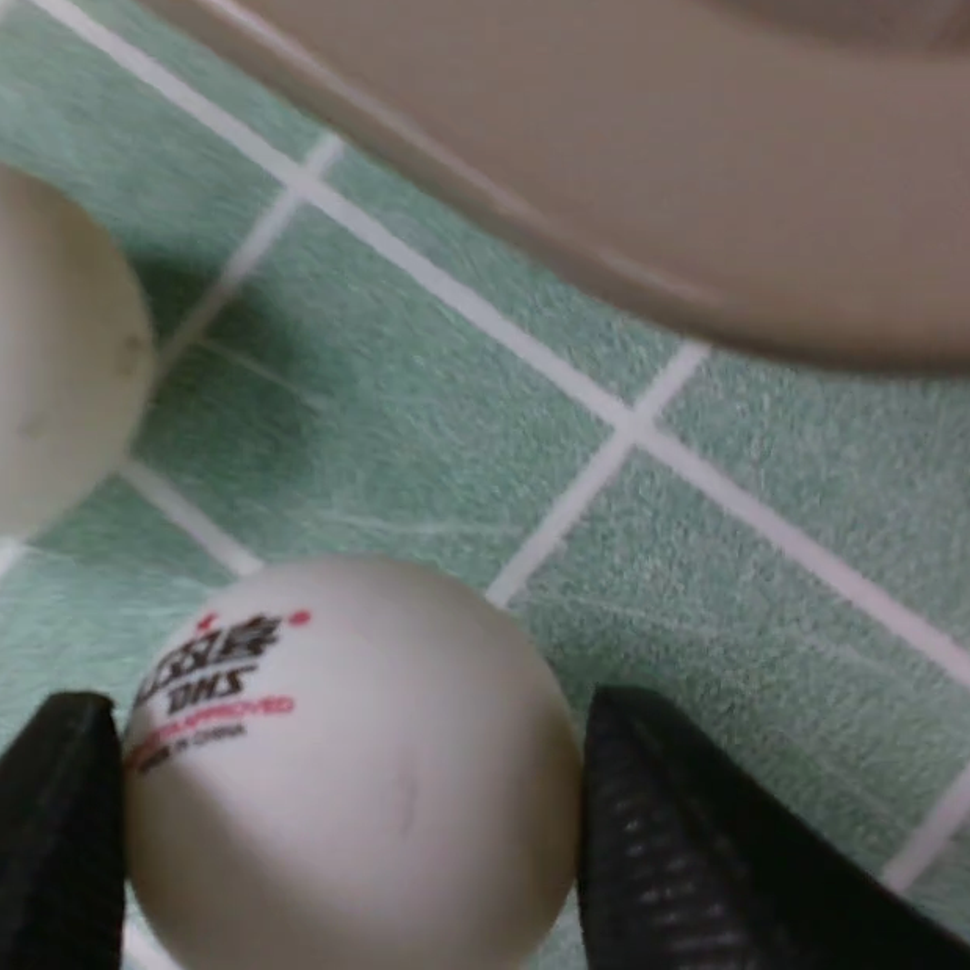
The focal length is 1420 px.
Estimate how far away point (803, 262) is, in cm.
6.3
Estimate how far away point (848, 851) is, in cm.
14.1
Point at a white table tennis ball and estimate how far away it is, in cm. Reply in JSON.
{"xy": [353, 740], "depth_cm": 10.2}
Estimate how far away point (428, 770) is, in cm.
10.2
